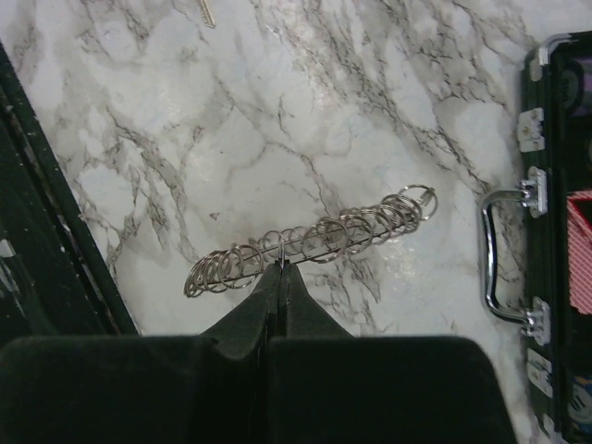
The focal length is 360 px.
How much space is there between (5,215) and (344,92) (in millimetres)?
312

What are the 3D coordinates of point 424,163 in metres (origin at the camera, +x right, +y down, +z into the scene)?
(0.099, -0.048, 0.287)

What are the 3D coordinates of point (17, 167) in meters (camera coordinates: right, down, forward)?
(-0.245, -0.049, 0.312)

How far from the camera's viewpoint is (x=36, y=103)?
303 mm

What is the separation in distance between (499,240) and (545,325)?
68 mm

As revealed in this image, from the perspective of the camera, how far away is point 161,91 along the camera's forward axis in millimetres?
294

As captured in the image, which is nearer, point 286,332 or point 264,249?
point 286,332

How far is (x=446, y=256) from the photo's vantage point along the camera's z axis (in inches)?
11.59

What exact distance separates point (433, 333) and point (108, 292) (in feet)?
0.932

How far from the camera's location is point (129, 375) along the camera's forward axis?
0.105 feet

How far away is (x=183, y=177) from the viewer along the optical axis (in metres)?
0.301

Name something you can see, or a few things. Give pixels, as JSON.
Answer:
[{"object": "keyring", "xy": [314, 242]}]

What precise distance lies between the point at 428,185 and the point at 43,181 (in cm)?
32.8

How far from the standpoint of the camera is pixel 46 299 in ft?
1.061

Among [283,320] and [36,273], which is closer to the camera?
[283,320]

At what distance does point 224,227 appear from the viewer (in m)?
0.304

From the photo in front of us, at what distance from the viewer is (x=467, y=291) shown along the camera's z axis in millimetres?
297

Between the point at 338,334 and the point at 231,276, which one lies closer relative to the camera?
the point at 338,334
